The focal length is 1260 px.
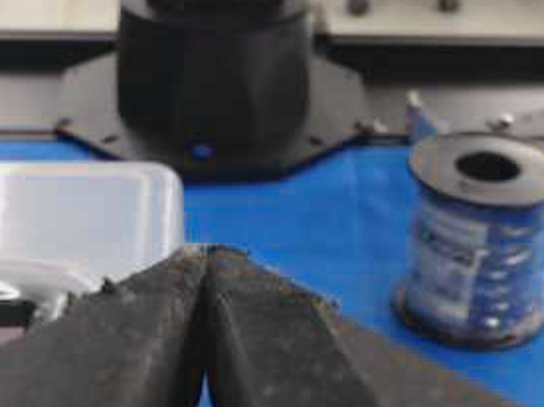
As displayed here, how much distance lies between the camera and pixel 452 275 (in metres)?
0.566

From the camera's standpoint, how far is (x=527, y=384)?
138 mm

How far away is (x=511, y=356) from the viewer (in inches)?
5.63

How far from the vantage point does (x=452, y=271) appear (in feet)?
1.853

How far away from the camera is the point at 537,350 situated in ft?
0.441
